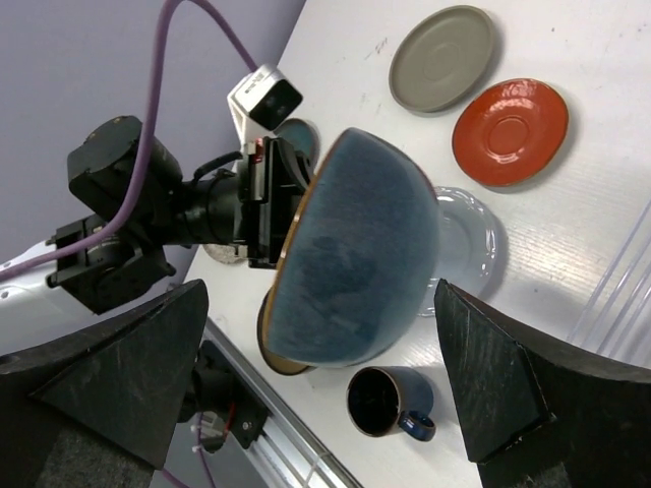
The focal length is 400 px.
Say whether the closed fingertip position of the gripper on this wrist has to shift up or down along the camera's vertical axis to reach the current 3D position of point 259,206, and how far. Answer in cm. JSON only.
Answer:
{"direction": "up", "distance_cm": 4.5}

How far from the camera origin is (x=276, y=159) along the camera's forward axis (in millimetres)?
300

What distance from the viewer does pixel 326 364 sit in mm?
197

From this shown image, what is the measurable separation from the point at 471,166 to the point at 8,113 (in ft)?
2.104

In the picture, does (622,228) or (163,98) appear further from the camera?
(163,98)

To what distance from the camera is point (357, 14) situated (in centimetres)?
65.0

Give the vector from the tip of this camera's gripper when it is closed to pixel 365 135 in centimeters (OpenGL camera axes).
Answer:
(2.1, 7.1, -4.7)

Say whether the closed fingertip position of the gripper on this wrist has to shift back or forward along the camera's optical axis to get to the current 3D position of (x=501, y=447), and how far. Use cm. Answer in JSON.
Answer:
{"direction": "back", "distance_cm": 5.8}

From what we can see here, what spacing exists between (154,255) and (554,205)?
37.7 centimetres

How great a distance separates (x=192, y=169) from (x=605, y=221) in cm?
67.6

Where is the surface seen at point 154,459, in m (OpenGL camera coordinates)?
(-0.050, -0.060, -0.109)

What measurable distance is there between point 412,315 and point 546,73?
364 mm

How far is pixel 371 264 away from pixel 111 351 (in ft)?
0.366

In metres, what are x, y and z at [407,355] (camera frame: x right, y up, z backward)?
(0.084, -0.129, -0.455)

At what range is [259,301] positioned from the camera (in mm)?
642

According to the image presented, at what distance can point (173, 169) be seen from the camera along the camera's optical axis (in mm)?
311

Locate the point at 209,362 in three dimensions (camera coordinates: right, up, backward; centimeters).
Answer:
(-20.8, -20.1, -66.4)

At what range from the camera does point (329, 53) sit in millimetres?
673

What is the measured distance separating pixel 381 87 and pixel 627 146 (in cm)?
32.2

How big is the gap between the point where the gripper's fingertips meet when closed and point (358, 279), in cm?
3.1

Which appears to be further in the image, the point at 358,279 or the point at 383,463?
the point at 383,463

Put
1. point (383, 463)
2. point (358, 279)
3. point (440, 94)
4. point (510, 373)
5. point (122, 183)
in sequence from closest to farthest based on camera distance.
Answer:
point (510, 373) → point (358, 279) → point (122, 183) → point (383, 463) → point (440, 94)

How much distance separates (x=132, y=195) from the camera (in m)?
0.283

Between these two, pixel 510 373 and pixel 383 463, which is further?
pixel 383 463

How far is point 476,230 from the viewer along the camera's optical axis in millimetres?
425

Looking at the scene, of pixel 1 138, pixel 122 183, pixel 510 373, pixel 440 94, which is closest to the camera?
pixel 510 373

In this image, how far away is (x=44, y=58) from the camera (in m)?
0.573
